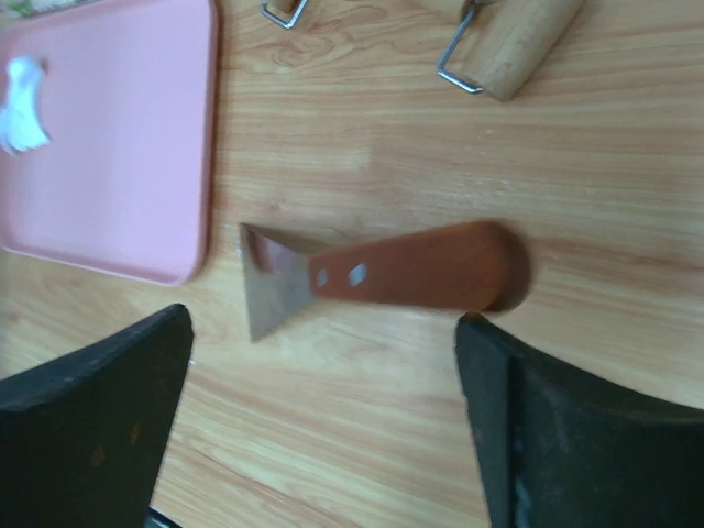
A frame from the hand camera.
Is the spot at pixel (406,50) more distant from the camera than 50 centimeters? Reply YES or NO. NO
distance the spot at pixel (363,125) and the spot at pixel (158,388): around 19.9 centimeters
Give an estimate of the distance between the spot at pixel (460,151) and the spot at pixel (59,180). around 37.9 centimeters
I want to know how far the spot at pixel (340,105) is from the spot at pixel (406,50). around 4.9 centimeters
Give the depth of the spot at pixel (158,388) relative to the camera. around 12.1 centimeters
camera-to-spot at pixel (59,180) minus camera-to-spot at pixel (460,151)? around 18.5 centimeters
